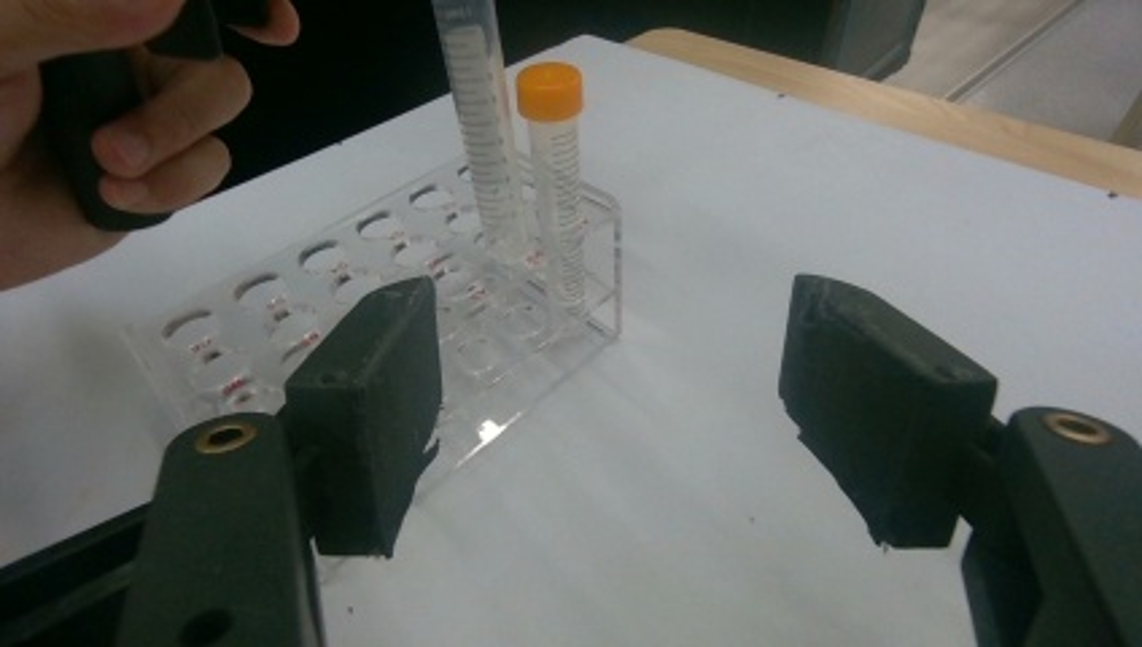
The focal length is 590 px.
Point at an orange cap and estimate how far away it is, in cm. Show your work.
Position in the image: (548, 82)
Edge pixels: (518, 91), (583, 91)
Size in pixels = 583 - 518 = 65 px
Real size ≈ 2.0 cm
Depth = focal length · real size / size in pixels = 590 · 2.0 / 65 = 18.2 cm
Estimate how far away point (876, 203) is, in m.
0.319
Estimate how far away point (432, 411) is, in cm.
9.7
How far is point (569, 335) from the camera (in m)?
0.258
